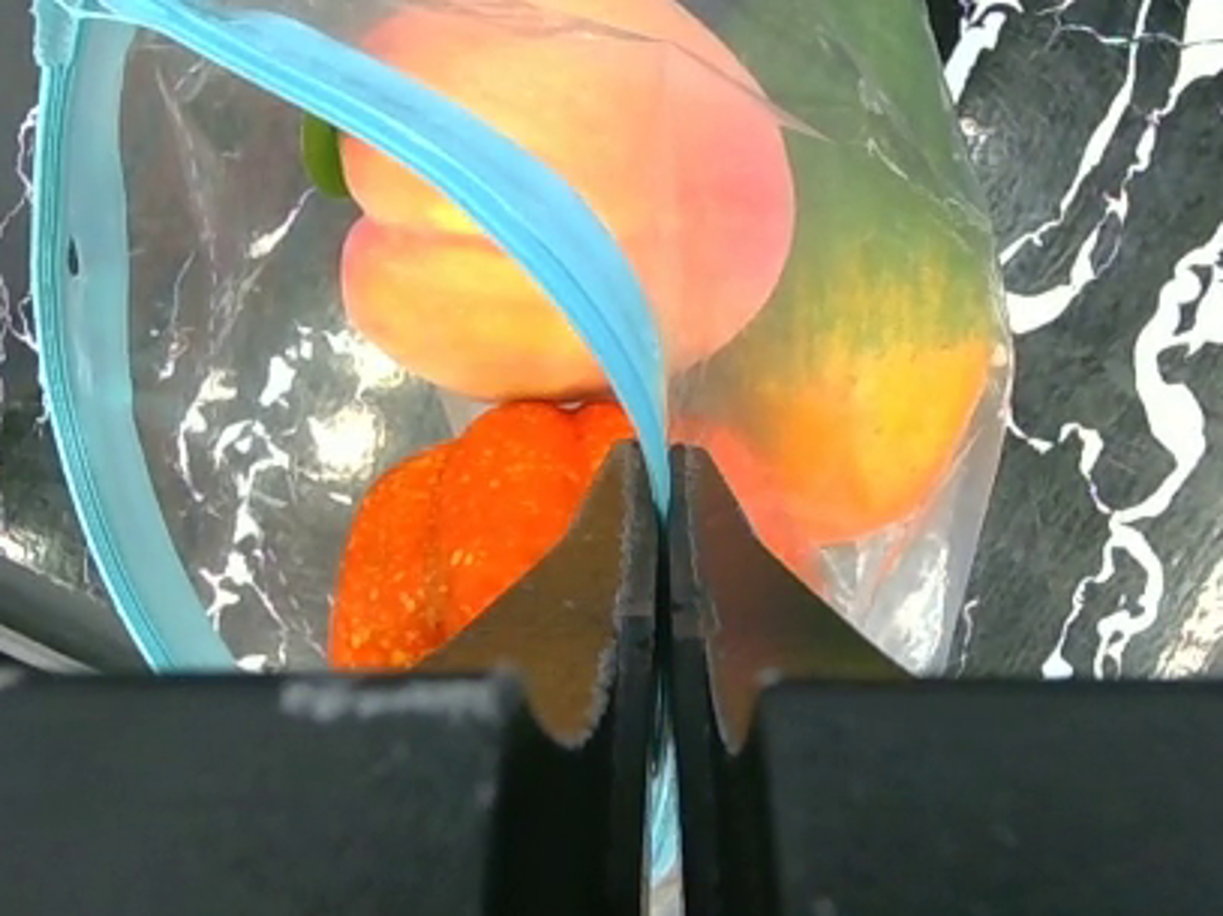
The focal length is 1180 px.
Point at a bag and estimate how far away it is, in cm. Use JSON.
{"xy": [635, 124], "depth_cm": 16.6}
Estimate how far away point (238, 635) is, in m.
0.33
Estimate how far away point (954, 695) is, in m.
0.03
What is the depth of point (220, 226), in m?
0.30
